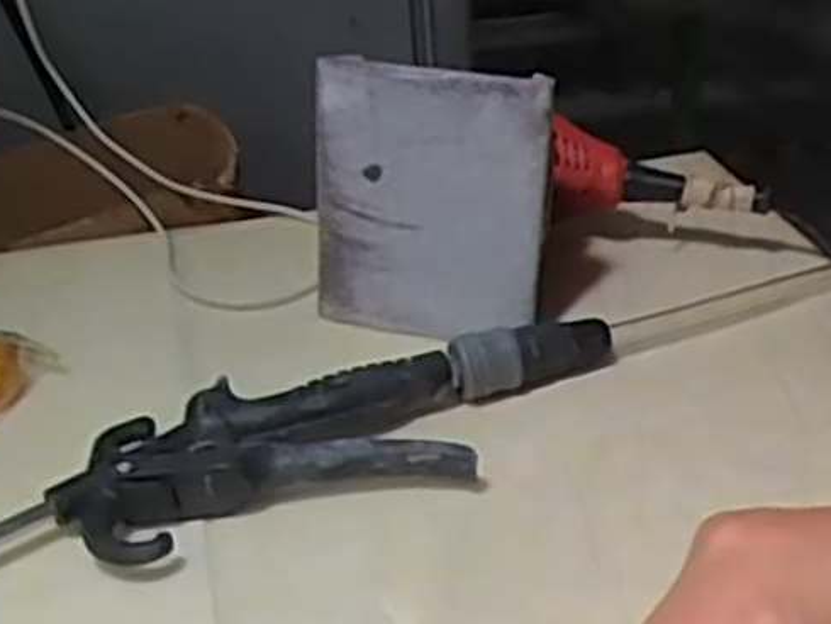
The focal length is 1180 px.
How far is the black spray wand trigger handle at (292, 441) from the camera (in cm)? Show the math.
Endpoints: (44, 499), (612, 355)
Real span: about 24.0 cm
Apparent span = sqrt((612 - 44)^2 + (499 - 355)^2) = 586 px
Depth = focal length * real span / apparent span = 1180 * 24.0 / 586 = 48.3 cm
